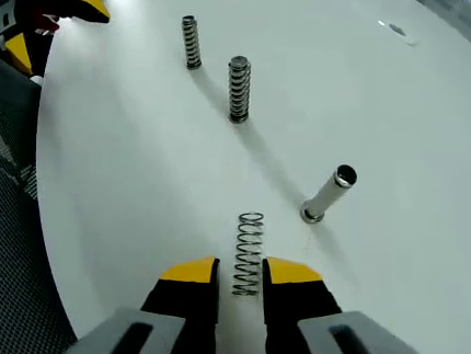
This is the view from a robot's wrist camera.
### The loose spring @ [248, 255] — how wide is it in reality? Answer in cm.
1.6 cm.

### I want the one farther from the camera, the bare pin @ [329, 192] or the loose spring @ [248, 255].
The loose spring.

